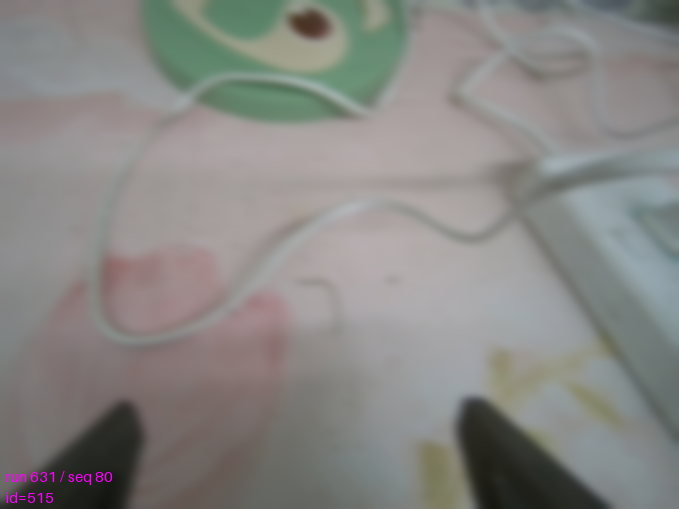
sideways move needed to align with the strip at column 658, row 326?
16.1cm to the right.
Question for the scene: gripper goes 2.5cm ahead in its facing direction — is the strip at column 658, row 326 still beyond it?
Yes.
